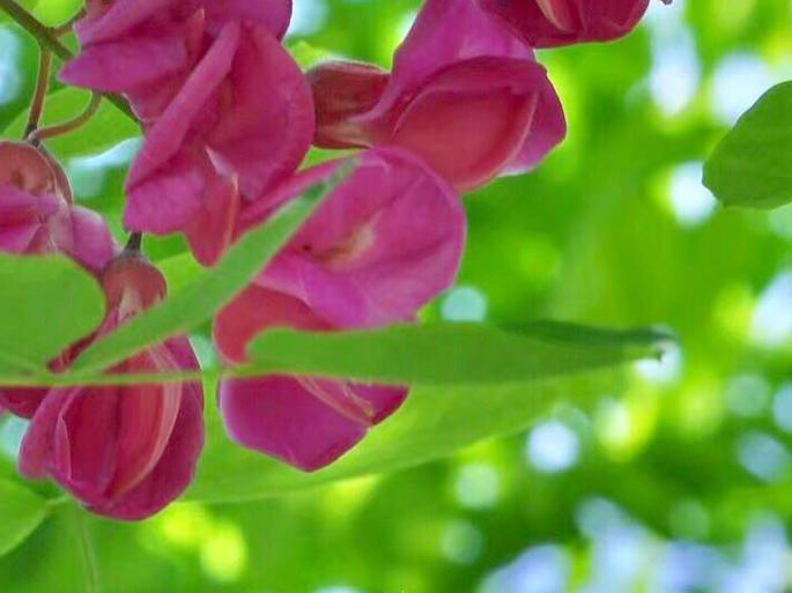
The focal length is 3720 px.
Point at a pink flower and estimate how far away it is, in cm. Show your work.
Position in the image: (340, 291)
Edges: (254, 450), (421, 164)
Size in the image = √((421 − 254)² + (450 − 164)²) = 331 px
Physical size ≈ 2.6 cm
Distance = focal length × physical size ÷ size in the image = 3720 × 2.6 ÷ 331 = 29.2 cm
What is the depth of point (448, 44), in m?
0.306
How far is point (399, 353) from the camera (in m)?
0.261
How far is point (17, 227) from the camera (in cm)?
30.5
